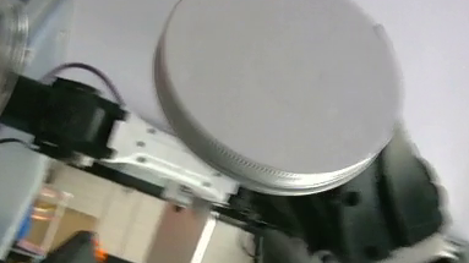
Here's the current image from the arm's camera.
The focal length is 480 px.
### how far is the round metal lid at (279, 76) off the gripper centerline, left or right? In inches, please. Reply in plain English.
Lining my fingers up with the round metal lid at (279, 76) takes a sideways move of 1.3in right.

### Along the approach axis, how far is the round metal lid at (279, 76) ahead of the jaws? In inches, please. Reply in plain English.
Projected onto the approach axis, the distance from the fingertips to the round metal lid at (279, 76) comes to 1.6in.

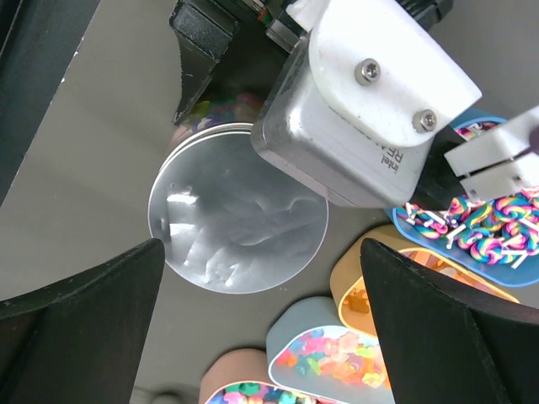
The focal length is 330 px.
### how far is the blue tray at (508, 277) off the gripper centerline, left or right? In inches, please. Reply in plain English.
Lining my fingers up with the blue tray at (508, 277) takes a sideways move of 8.6in right.

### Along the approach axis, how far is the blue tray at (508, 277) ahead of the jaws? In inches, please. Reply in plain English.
Projected onto the approach axis, the distance from the fingertips to the blue tray at (508, 277) comes to 2.3in.

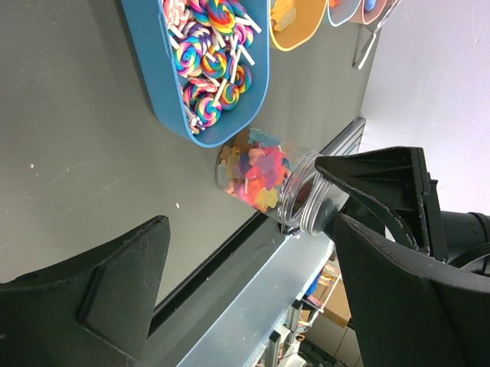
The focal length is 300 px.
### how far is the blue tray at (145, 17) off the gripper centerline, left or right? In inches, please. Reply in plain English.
Lining my fingers up with the blue tray at (145, 17) takes a sideways move of 2.4in left.

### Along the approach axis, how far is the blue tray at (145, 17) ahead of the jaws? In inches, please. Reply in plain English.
Projected onto the approach axis, the distance from the fingertips to the blue tray at (145, 17) comes to 3.8in.

